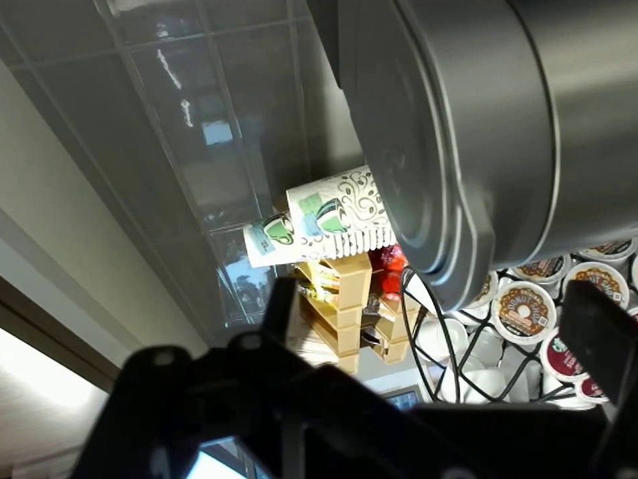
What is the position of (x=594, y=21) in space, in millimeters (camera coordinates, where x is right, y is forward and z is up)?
(90, 157, 71)

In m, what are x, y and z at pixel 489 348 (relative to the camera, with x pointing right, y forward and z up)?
(0.142, 0.400, -0.090)

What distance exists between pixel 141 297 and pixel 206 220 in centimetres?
17.7

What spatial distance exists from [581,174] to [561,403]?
0.335 m

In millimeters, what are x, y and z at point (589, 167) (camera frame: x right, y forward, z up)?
(90, 159, 24)

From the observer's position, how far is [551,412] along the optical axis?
3.64 inches

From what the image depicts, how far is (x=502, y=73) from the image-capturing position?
152 mm

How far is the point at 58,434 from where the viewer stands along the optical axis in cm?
60.1

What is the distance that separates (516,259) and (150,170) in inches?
27.11

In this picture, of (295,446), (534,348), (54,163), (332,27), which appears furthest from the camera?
(54,163)

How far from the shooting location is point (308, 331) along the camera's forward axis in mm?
1239

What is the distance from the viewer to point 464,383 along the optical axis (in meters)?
0.411

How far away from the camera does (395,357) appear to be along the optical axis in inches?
50.49

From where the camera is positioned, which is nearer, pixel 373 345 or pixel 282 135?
pixel 282 135

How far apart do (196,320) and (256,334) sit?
1.169 metres

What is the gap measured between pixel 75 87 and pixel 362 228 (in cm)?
39.9

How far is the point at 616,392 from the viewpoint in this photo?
0.414 feet

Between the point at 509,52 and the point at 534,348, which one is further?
the point at 534,348

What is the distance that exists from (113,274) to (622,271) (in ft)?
2.196

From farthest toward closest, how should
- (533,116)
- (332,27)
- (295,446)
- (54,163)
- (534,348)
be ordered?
(54,163) > (534,348) > (332,27) > (533,116) > (295,446)

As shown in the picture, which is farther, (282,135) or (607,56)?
(282,135)

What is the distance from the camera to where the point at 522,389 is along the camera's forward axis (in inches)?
16.25

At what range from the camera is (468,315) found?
39.4 cm
